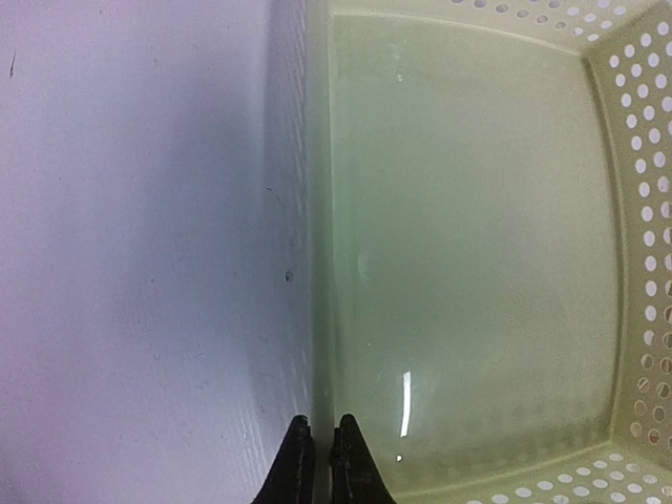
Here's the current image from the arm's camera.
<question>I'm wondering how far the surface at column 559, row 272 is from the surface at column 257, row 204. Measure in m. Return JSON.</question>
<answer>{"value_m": 0.163}</answer>
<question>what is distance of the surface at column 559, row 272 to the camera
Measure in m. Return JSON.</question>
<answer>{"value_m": 0.168}</answer>
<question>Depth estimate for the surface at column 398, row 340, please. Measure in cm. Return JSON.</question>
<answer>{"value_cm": 16.3}</answer>
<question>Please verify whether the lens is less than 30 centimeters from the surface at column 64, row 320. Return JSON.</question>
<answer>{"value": true}</answer>
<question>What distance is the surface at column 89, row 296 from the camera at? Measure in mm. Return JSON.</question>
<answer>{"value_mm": 162}</answer>
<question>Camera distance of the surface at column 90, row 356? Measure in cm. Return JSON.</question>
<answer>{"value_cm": 16.0}</answer>
